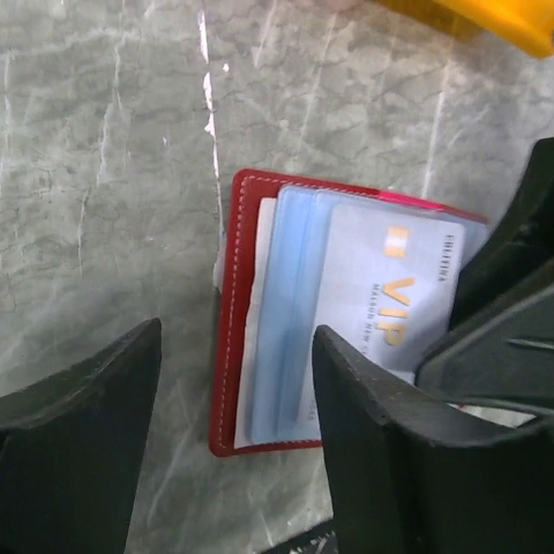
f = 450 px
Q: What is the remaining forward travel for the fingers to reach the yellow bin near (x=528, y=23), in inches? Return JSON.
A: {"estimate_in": 5.9}
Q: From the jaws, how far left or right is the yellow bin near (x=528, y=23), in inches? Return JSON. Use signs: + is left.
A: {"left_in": -5.3}
